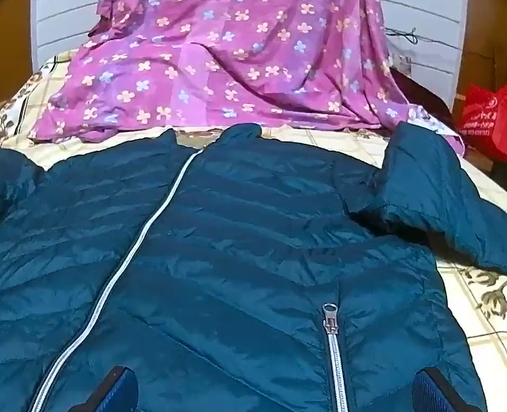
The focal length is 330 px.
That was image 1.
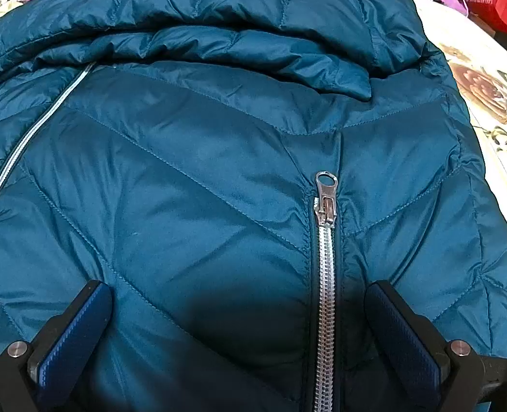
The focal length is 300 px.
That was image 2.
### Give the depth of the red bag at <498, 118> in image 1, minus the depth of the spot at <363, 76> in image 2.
72.3 cm

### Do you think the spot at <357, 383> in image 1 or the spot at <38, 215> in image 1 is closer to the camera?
The spot at <357, 383> in image 1

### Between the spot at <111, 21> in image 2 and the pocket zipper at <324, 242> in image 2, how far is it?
20.7 cm

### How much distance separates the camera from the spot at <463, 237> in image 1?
29.4 cm

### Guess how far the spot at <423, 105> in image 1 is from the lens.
108.1 cm

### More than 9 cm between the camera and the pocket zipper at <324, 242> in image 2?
Yes

